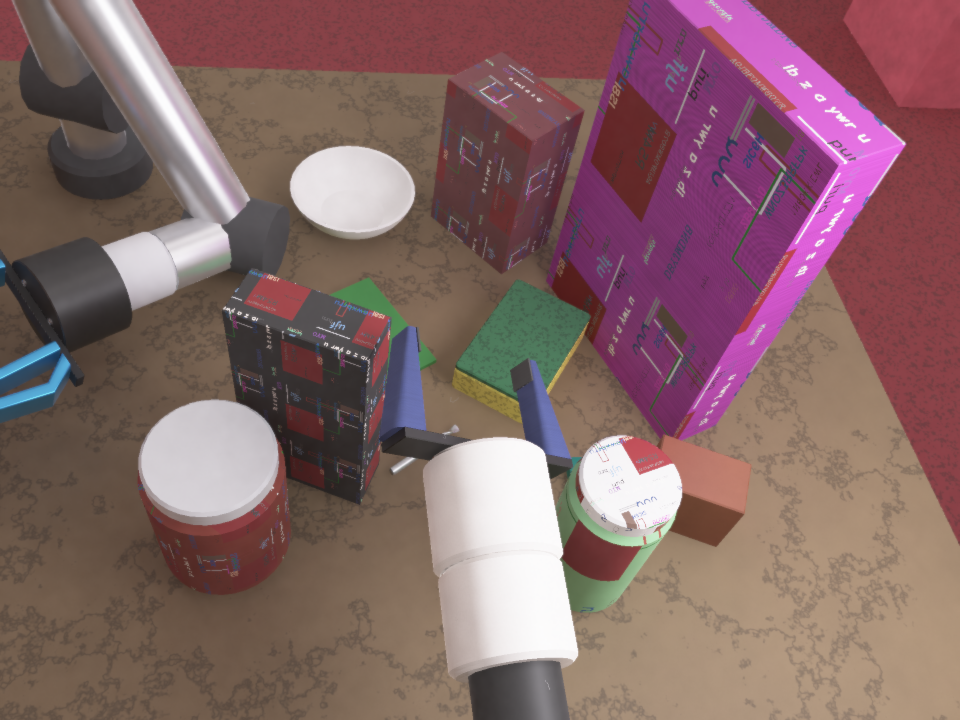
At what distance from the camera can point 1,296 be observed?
2.325 feet

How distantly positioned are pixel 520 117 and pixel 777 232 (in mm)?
248

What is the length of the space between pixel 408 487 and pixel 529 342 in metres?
0.156

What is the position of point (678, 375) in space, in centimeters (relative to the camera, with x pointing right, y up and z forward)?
(15.2, -1.2, 66.2)

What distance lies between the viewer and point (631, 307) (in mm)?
689

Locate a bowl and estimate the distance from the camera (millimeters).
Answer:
(352,191), 829 millimeters

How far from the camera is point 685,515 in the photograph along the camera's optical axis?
0.642 meters

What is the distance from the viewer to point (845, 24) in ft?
9.530

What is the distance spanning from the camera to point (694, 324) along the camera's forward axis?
2.048 feet

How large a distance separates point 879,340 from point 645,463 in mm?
1764

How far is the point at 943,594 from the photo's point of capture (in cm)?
66.6

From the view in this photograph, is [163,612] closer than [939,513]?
Yes

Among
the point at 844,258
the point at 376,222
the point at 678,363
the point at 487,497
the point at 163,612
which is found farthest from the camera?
the point at 844,258

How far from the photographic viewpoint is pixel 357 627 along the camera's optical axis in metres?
0.590

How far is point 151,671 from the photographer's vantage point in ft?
1.824

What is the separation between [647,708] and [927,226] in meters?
2.159

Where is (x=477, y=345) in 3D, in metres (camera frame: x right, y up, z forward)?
(-0.002, 0.012, 0.704)

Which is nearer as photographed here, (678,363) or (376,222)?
(678,363)

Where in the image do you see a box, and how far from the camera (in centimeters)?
(502, 159), 70.9 centimeters
